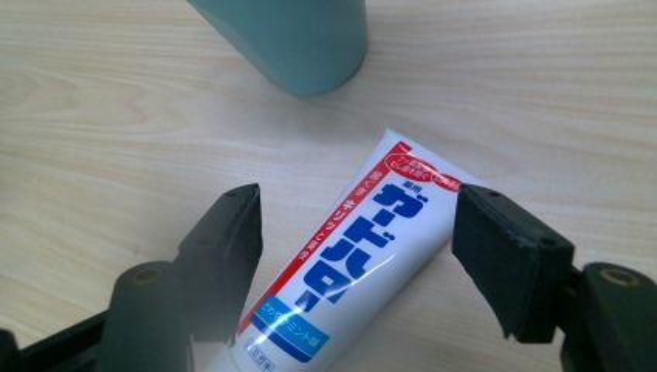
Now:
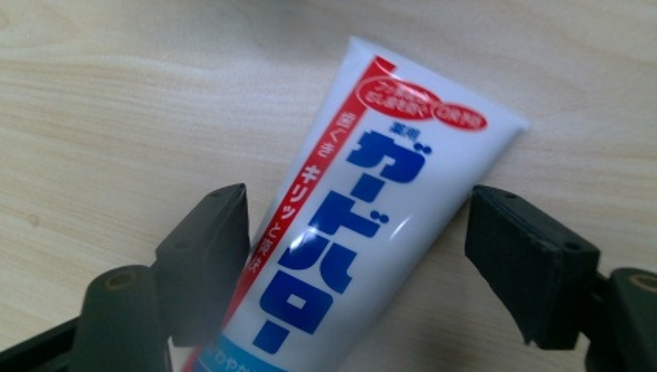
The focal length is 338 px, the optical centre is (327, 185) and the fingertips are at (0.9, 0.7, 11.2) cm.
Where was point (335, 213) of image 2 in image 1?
[361, 230]
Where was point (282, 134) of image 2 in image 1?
[324, 189]
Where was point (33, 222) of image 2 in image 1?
[134, 251]
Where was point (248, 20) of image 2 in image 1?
[304, 119]
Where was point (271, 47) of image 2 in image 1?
[319, 135]
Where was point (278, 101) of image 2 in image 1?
[321, 168]
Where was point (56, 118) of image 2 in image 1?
[165, 178]
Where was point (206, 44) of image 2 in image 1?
[275, 132]
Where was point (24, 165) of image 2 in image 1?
[136, 210]
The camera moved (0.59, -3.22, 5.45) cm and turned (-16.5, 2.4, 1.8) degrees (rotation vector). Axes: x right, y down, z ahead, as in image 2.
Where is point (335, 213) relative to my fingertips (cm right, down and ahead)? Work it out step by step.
In image 1: (361, 230)
Lens distortion: small
Without the rotation = (361, 230) rotated by (16.5, -2.4, -1.8) degrees = (347, 131)
Disparity in y = 131 − 213 = -82 px
Pixels from centre = 131 − 185 = -54 px
Depth = (focal length × move down − pixels from centre × move ahead) / disparity = (338 × (-3.22) − (-54) × 5.45) / (-82) = (-1088.36 − (-294.3)) / (-82) = -794.06 / (-82) = 9.7 cm
Right of the camera = (x − centre x) × depth / focal length = (335 − 327) × 9.7 / 338 = 0.2 cm
Down from the camera = (y − centre y) × depth / focal length = (213 − 185) × 9.7 / 338 = 0.8 cm
From the fingertips = (right, down, depth) − fingertips = (0.2, 0.8, 9.7) − (0.9, 0.7, 11.2) = (-0.7, 0.1, -1.5) cm
Is that point where the fingertips would close? yes
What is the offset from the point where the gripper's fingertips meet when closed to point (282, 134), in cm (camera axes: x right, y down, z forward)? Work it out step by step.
In image 1: (324, 189)
Lens distortion: small
Without the rotation = (324, 189) rotated by (16.5, -2.4, -1.8) degrees = (308, 89)
Disparity in y = 89 − 134 = -45 px
Pixels from centre = 89 − 185 = -96 px
Depth = (focal length × move down − pixels from centre × move ahead) / disparity = (338 × (-3.22) − (-96) × 5.45) / (-45) = (-1088.36 − (-523.2)) / (-45) = -565.16 / (-45) = 12.6 cm
Right of the camera = (x − centre x) × depth / focal length = (282 − 327) × 12.6 / 338 = -1.7 cm
Down from the camera = (y − centre y) × depth / focal length = (134 − 185) × 12.6 / 338 = -1.9 cm
From the fingertips = (right, down, depth) − fingertips = (-1.7, -1.9, 12.6) − (0.9, 0.7, 11.2) = (-2.6, -2.6, 1.4) cm
Is that point where the fingertips would close? no
